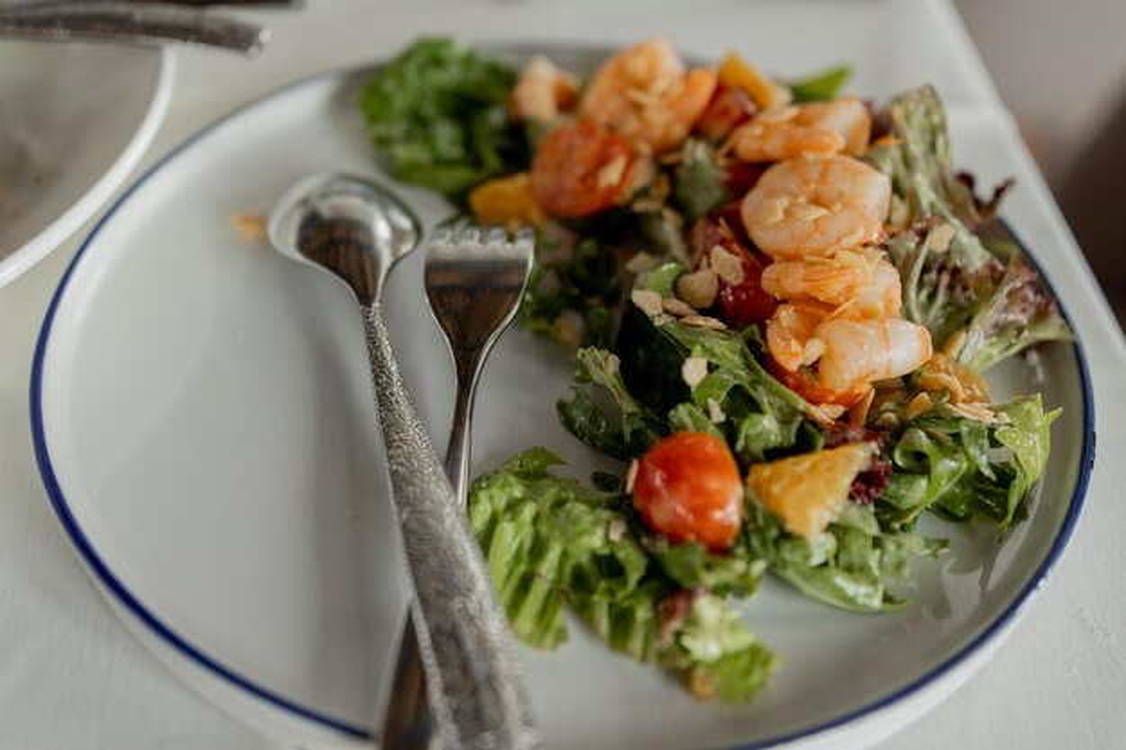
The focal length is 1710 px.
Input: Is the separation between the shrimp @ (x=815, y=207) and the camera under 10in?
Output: No
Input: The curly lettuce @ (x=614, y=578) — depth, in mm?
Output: Around 402mm.
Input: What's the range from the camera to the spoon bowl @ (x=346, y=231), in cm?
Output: It's roughly 50.9cm from the lens.
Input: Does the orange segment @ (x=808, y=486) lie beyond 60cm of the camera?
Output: No
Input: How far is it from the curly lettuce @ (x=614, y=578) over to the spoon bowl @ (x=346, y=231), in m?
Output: I'd say 0.160m.
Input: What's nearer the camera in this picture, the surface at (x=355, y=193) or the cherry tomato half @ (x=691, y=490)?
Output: It's the cherry tomato half @ (x=691, y=490).
